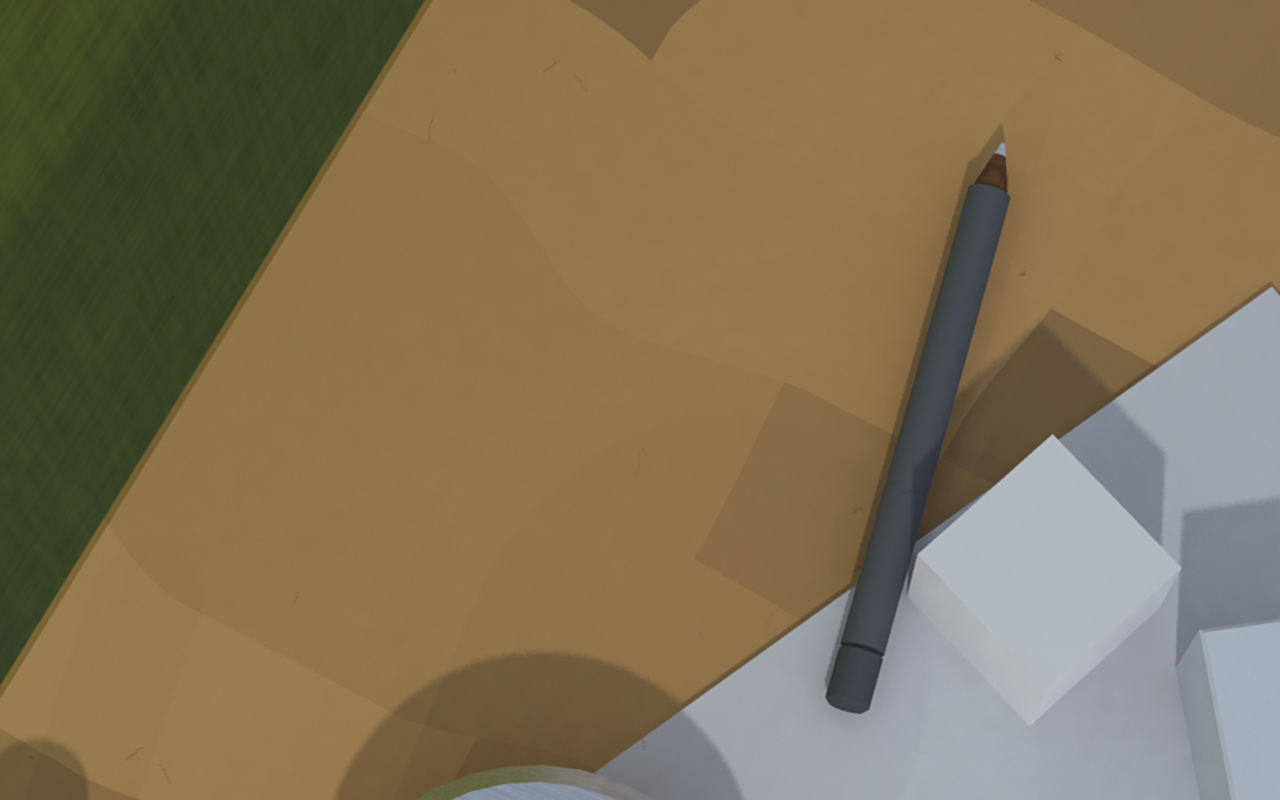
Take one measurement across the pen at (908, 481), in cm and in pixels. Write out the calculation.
Physical size ~ 12.5 cm
Edge pixels: (845, 710), (1002, 143)
Size in pixels = sqrt((1002 - 845)**2 + (710 - 143)**2) = 588 px
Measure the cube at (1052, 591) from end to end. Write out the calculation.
Physical size ~ 4.0 cm
Edge pixels: (973, 506), (1110, 652)
Size in pixels = sqrt((1110 - 973)**2 + (652 - 506)**2) = 200 px
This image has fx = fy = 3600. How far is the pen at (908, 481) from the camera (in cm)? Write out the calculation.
Distance from the camera = focal length * physical size / size in pixels = 3600 * 12.5 / 588 = 76.5 cm
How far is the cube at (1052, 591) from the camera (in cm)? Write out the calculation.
Distance from the camera = focal length * physical size / size in pixels = 3600 * 4.0 / 200 = 72.0 cm
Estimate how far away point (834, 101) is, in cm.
75.9
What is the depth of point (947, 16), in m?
0.764
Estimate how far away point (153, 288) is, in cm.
126.6
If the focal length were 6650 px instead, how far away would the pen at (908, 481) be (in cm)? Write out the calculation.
Distance from the camera = focal length * physical size / size in pixels = 6650 * 12.5 / 588 = 141.4 cm
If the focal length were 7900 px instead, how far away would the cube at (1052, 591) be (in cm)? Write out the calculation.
Distance from the camera = focal length * physical size / size in pixels = 7900 * 4.0 / 200 = 158.0 cm
